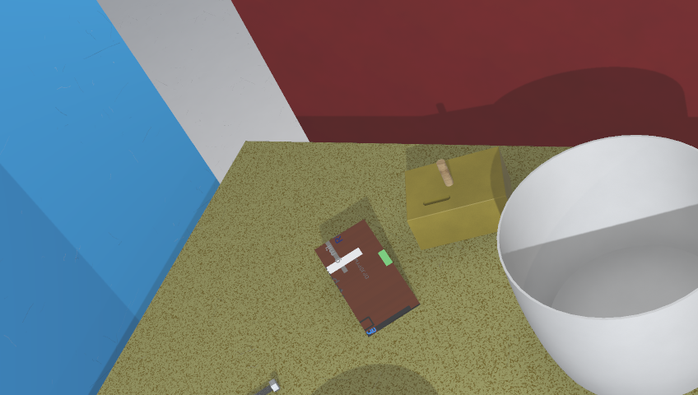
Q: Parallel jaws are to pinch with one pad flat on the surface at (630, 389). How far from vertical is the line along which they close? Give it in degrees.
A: 81 deg.
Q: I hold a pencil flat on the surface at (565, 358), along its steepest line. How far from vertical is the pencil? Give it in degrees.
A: 5 deg.
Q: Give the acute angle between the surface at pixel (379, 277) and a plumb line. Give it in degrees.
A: 67 deg.
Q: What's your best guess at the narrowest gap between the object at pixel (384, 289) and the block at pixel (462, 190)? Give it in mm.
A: 28 mm.
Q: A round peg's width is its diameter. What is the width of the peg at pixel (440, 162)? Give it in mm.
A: 7 mm.
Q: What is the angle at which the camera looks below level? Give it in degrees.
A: 42 deg.
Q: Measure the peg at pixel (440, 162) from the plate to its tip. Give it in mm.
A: 26 mm.
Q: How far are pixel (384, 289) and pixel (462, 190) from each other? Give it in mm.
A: 106 mm.
